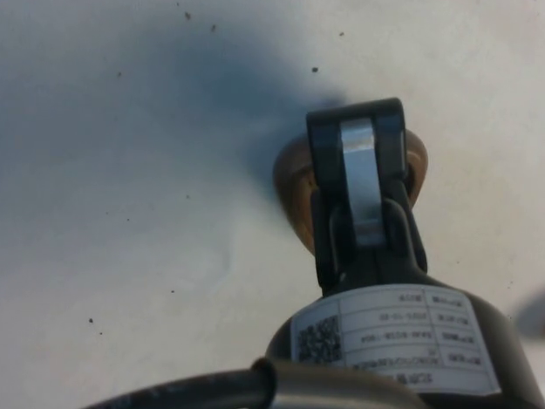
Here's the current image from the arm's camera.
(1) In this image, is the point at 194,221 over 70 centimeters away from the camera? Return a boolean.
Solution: False
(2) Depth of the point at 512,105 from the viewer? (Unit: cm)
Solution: Its depth is about 27.8 centimeters.
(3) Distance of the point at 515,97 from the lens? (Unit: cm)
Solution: I'd say 27.5 centimeters.
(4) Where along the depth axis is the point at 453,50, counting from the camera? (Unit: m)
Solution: Its depth is about 0.248 meters.
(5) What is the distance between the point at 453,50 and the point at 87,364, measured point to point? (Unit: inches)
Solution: Best guess: 13.4 inches.
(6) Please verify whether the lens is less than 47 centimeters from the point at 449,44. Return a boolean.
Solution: True
